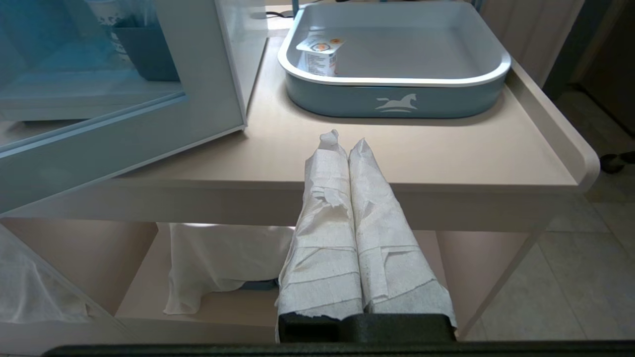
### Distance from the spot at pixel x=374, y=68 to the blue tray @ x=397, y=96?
Roughly 6.4 in

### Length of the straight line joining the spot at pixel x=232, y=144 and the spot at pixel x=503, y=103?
Roughly 15.9 in

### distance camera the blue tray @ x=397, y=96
Roughly 17.3 in

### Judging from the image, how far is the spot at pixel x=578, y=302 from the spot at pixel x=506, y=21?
Roughly 40.5 in

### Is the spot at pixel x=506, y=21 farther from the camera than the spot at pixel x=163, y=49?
Yes

